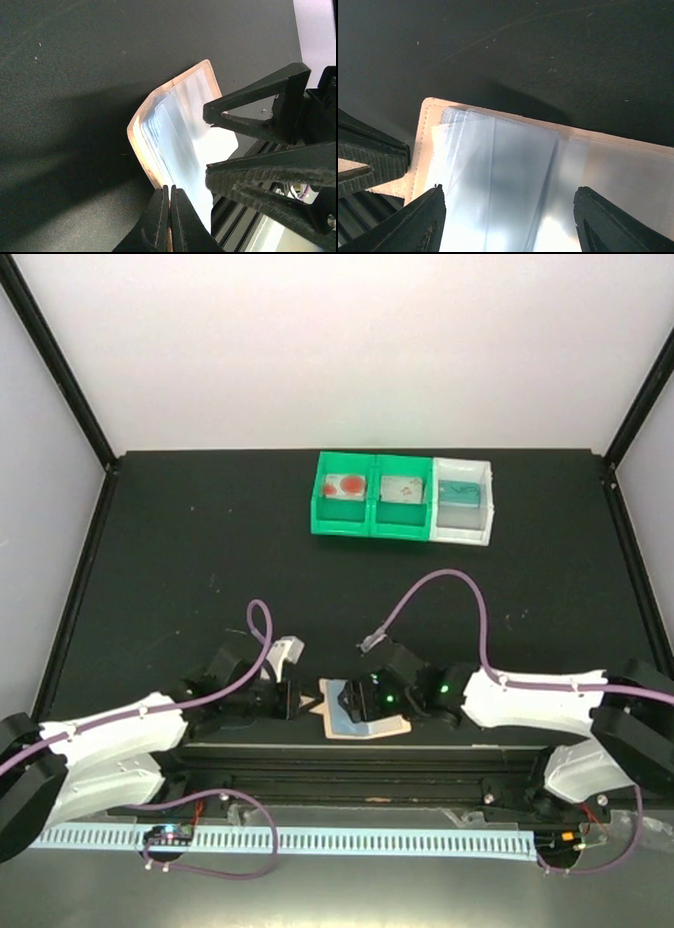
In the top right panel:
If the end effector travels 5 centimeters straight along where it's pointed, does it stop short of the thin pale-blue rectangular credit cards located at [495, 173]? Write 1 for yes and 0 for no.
0
